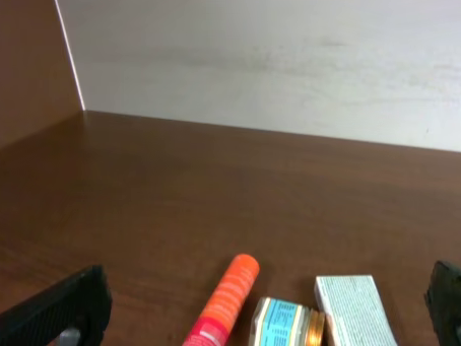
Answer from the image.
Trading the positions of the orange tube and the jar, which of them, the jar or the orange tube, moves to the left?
The jar
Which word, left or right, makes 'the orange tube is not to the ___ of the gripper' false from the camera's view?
Left
